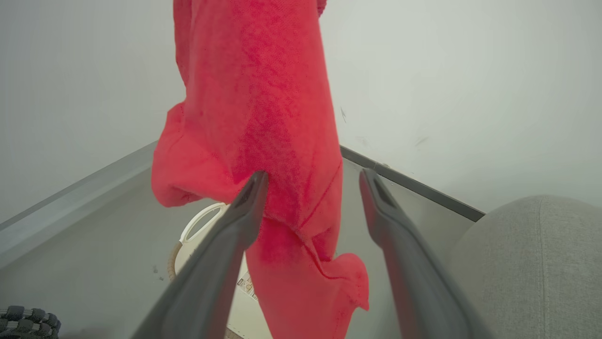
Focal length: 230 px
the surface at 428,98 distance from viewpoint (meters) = 0.637
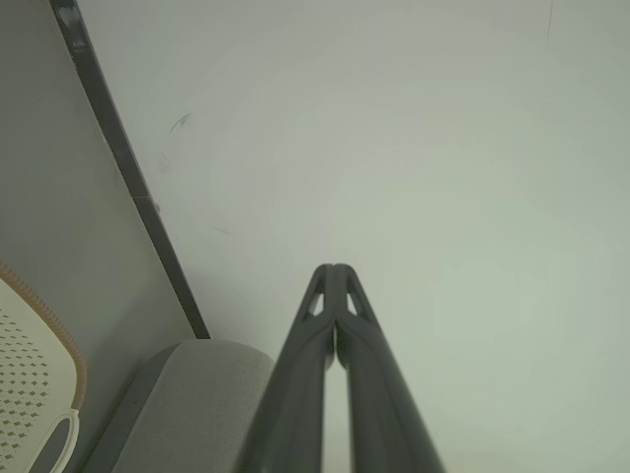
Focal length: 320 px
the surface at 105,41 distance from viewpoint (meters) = 0.658
